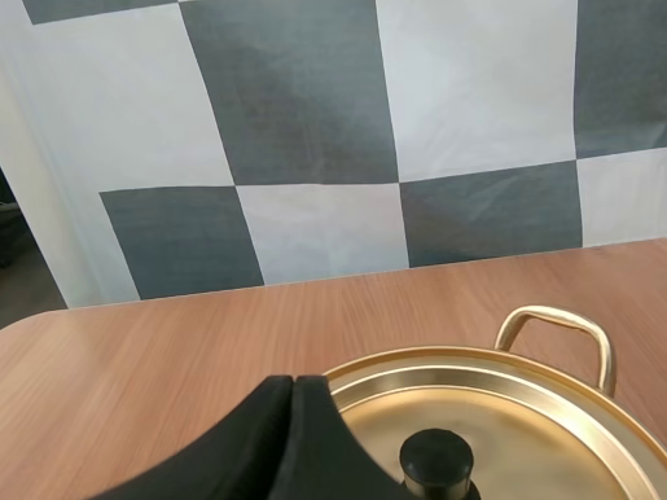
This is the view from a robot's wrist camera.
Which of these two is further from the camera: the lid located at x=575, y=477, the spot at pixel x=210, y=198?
the spot at pixel x=210, y=198
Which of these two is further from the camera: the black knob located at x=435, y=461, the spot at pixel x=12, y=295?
the spot at pixel x=12, y=295
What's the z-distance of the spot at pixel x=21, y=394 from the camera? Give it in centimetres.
38.6cm
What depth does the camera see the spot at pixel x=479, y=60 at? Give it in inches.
16.3in
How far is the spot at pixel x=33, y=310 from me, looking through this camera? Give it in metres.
2.143m
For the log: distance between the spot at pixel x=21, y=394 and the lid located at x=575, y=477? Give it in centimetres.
38.8cm
